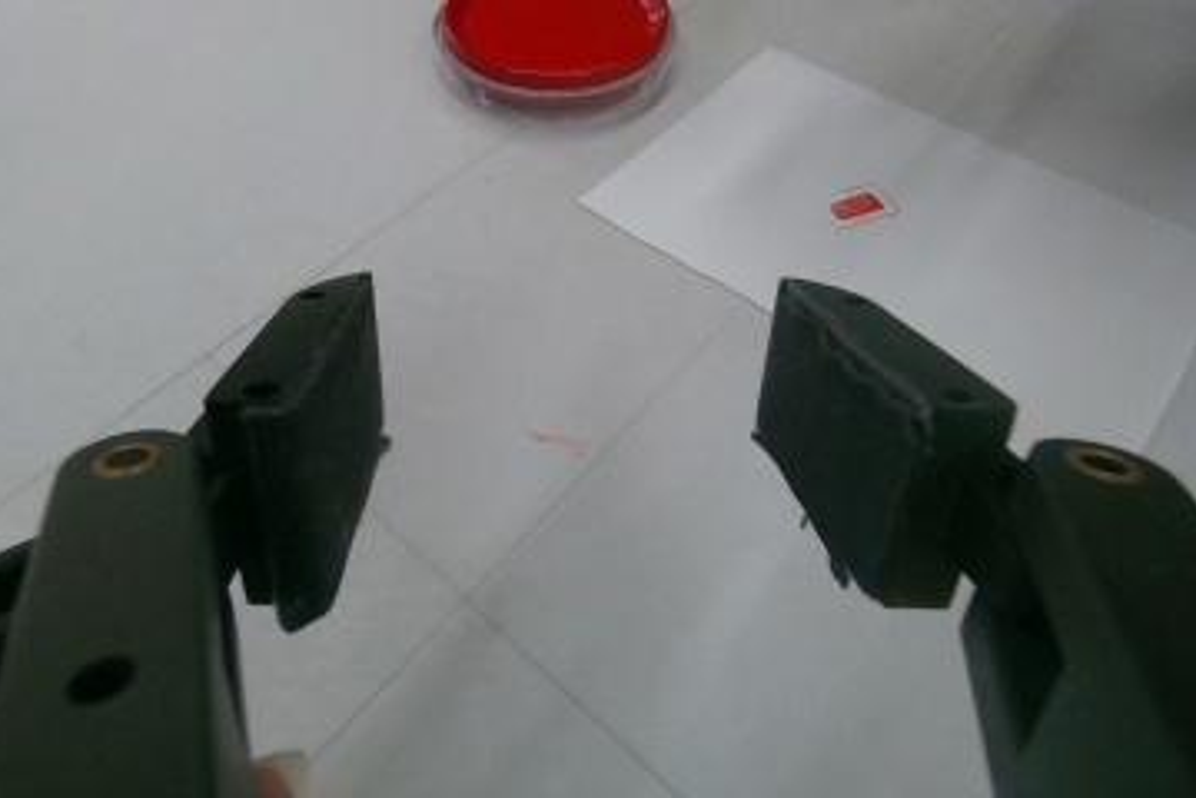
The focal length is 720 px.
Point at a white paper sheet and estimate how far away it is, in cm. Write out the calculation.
Position in the image: (985, 251)
Opposite edges: (689, 116), (1181, 378)
Apparent size = sqrt((1181 - 689)^2 + (378 - 116)^2) = 557 px
Actual size: about 14.9 cm
Distance from the camera = focal length * actual size / apparent size = 720 * 14.9 / 557 = 19.3 cm
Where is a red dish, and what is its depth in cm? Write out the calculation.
Position in the image: (556, 41)
Opposite edges: (450, 54), (662, 54)
Apparent size = 662 - 450 = 212 px
Actual size: about 6.7 cm
Distance from the camera = focal length * actual size / apparent size = 720 * 6.7 / 212 = 22.8 cm
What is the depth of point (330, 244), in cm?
20.2
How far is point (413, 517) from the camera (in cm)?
15.7
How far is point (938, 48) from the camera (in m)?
0.251
